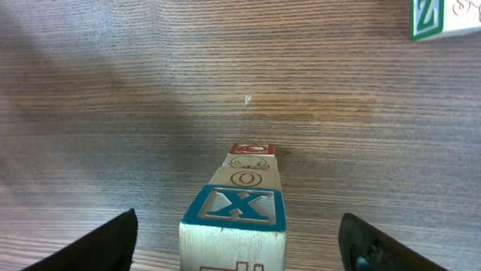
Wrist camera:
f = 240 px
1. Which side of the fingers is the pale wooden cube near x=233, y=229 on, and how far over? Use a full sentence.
The left/right gap between the gripper fingers and the pale wooden cube near x=233, y=229 measures 0.1 centimetres left.
